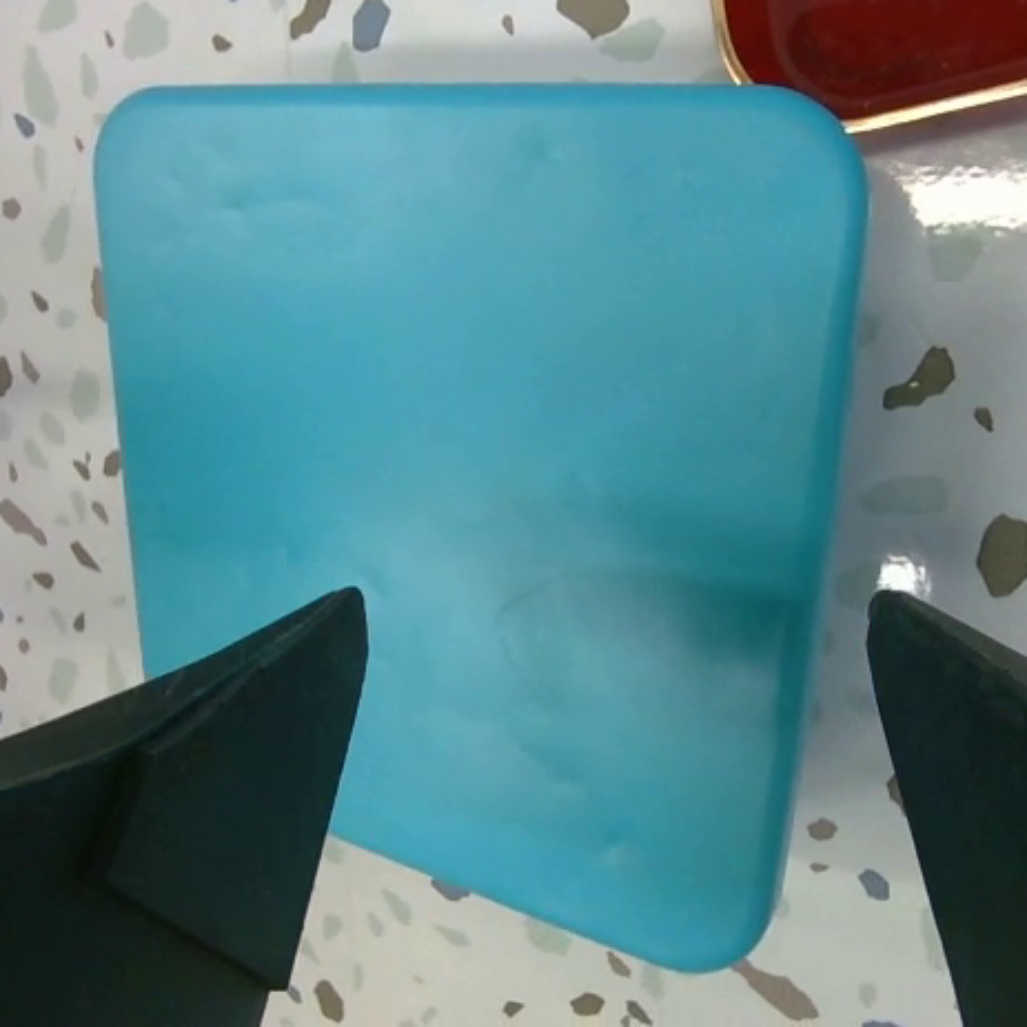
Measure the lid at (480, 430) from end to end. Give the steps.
Real size ≈ 17.8 cm
Edges: (480, 87), (480, 892)
Size in the image = 892 - 87 = 805 px
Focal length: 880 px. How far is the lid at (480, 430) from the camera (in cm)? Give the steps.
Depth = focal length · real size / size in the image = 880 · 17.8 / 805 = 19.5 cm
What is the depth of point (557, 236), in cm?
17.0
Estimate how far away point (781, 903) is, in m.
0.258
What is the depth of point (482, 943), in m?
0.310
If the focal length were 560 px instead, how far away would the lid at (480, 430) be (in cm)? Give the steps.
Depth = focal length · real size / size in the image = 560 · 17.8 / 805 = 12.4 cm
